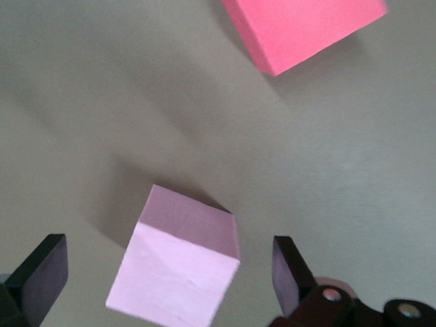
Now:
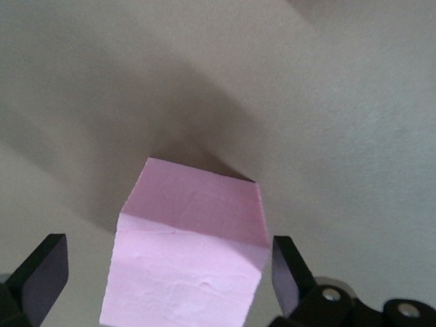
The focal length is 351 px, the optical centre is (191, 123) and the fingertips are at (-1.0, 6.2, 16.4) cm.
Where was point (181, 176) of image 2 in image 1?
[178, 202]
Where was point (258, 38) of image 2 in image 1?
[247, 108]
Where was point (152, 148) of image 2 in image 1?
[155, 178]
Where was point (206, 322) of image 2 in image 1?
[186, 313]
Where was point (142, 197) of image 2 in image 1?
[151, 212]
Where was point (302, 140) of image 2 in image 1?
[270, 186]
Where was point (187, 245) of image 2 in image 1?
[181, 251]
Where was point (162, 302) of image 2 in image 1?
[156, 293]
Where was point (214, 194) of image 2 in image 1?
[201, 218]
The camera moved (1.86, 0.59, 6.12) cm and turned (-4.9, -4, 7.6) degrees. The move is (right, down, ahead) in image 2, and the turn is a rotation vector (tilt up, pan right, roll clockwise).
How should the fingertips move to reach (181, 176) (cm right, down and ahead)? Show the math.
In image 1: (178, 202)
Lens distortion: small
Corrected for the turn = (178, 202) rotated by (4.9, 4, -7.6) degrees = (211, 171)
Disparity in x = 211 - 181 = 30 px
Pixels from centre = 211 - 191 = 20 px
Depth = (focal length * move right - pixels from centre * move ahead) / disparity = (351 * 1.86 - 20 * 6.12) / 30 = (652.86 - 122.4) / 30 = 530.46 / 30 = 17.7 cm
Right of the camera = (x - centre x) * depth / focal length = (181 - 191) * 17.7 / 351 = -0.5 cm
Down from the camera = (y - centre y) * depth / focal length = (176 - 123) * 17.7 / 351 = 2.7 cm
Offset = (right, down, depth) - fingertips = (-0.5, 2.7, 17.7) - (-1.0, 6.2, 16.4) = (0.5, -3.5, 1.3) cm
Would the fingertips close on that exact spot? no
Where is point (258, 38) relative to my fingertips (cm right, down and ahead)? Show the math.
In image 1: (247, 108)
Lens distortion: small
Corrected for the turn = (247, 108) rotated by (4.9, 4, -7.6) degrees = (268, 68)
Disparity in y = 68 - 38 = 30 px
Pixels from centre = 68 - 123 = -55 px
Depth = (focal length * move down - pixels from centre * move ahead) / disparity = (351 * 0.59 - (-55) * 6.12) / 30 = (207.09 - (-336.6)) / 30 = 543.69 / 30 = 18.1 cm
Right of the camera = (x - centre x) * depth / focal length = (258 - 191) * 18.1 / 351 = 3.5 cm
Down from the camera = (y - centre y) * depth / focal length = (38 - 123) * 18.1 / 351 = -4.4 cm
Offset = (right, down, depth) - fingertips = (3.5, -4.4, 18.1) - (-1.0, 6.2, 16.4) = (4.5, -10.6, 1.7) cm
Would the fingertips close on that exact spot? no
